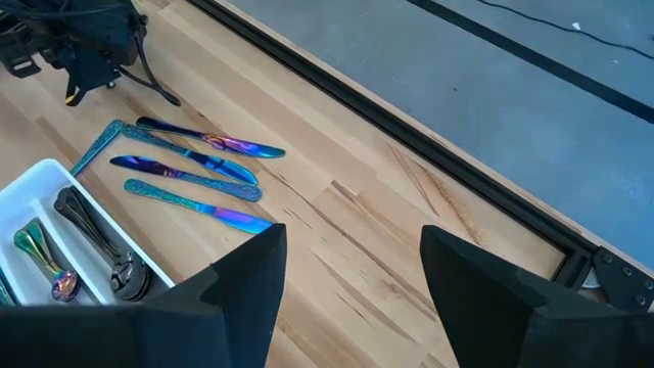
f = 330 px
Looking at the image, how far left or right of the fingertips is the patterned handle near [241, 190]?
12.1 cm to the left.
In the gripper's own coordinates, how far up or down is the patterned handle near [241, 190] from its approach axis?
10.7 cm down.
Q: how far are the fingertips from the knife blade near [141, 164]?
44.3 cm.
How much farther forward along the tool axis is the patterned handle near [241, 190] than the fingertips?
30.7 cm.
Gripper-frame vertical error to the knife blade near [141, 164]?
8.2 cm down.
